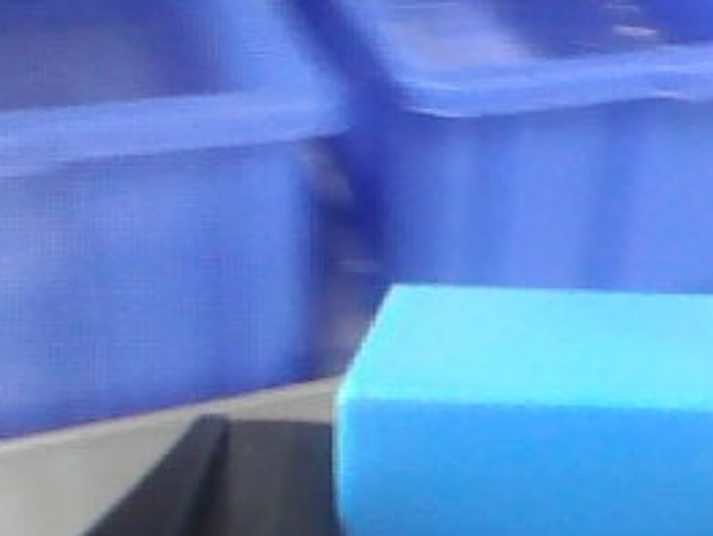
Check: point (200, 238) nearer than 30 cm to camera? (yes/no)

No.

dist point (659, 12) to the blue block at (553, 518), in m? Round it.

0.90 m.

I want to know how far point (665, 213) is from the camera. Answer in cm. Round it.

66 cm.

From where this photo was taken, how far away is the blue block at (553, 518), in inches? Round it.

4 in.

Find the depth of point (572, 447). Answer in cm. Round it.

10 cm.

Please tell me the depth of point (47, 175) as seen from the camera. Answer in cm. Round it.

55 cm.

